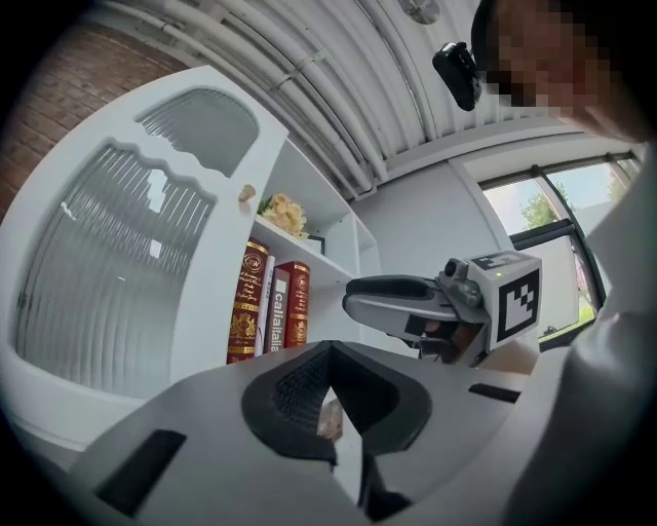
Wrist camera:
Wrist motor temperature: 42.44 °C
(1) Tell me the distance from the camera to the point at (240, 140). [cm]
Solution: 22.9 cm
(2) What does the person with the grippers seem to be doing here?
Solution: They seem to be using hand-held grippers at a white cabinet, perhaps to handle its door or the things on its shelves.
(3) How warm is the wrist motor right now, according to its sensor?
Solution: The wrist motor is at 42.44 °C.
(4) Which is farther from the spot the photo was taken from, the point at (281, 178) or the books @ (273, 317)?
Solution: the point at (281, 178)
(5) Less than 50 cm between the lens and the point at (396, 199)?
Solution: no
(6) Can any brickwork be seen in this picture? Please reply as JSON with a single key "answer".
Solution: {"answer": "yes"}
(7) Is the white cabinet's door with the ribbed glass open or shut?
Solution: The cabinet door is open.
